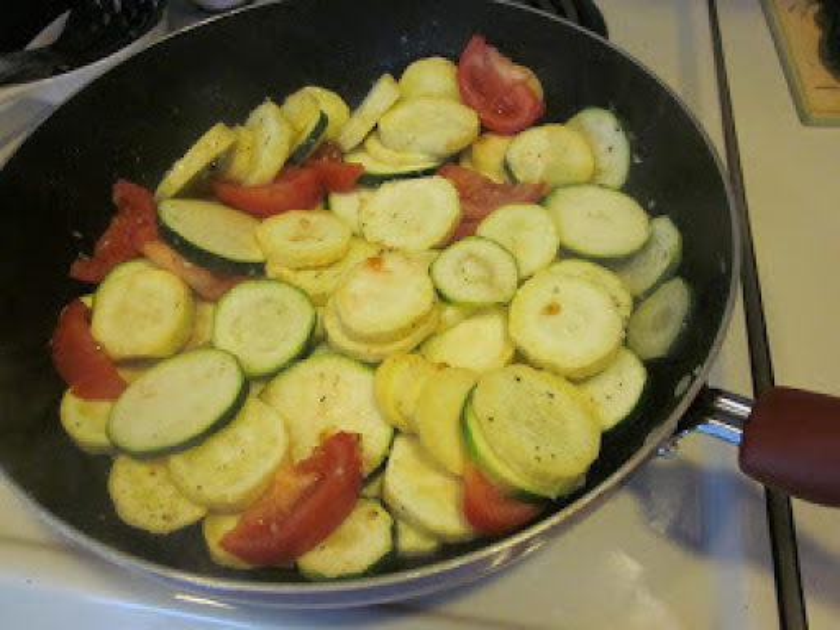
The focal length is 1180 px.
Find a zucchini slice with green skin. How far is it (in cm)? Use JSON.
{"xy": [178, 402], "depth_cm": 44.5}
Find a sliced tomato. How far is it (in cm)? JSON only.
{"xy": [301, 506], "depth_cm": 41.7}
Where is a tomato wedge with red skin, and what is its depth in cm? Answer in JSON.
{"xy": [291, 187], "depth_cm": 53.5}
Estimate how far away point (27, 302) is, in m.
0.487
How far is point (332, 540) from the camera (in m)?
0.419
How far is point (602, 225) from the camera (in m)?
0.504
